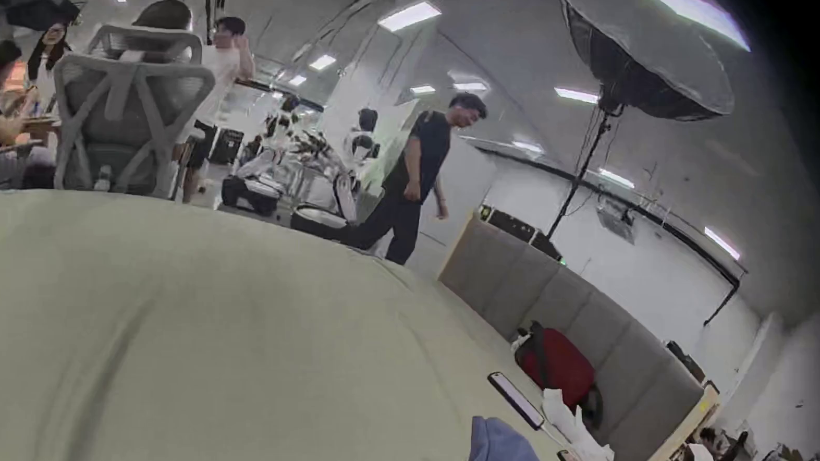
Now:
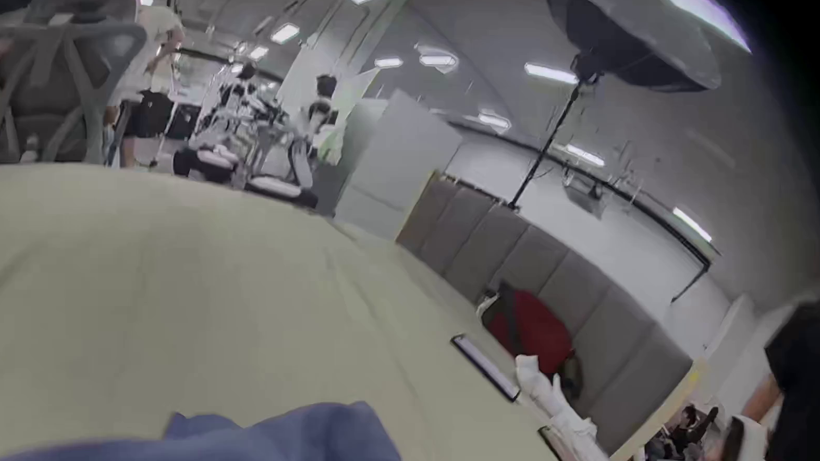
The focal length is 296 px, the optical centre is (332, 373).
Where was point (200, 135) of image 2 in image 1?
[247, 164]
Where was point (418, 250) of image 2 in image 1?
[460, 288]
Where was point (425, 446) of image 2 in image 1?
[467, 457]
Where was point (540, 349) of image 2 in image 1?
[565, 383]
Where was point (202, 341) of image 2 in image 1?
[317, 378]
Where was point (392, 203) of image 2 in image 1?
[434, 237]
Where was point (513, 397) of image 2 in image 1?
[538, 425]
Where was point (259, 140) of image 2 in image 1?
[303, 170]
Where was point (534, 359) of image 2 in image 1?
[558, 392]
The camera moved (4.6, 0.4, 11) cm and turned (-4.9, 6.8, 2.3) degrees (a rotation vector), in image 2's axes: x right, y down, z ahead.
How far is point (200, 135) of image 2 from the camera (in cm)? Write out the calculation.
Match in image 1: (247, 164)
Lens distortion: too large to triangulate
Depth ≈ 235.6 cm
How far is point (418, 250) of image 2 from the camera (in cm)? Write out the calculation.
Match in image 1: (460, 288)
Lens distortion: too large to triangulate
Depth ≈ 105.0 cm
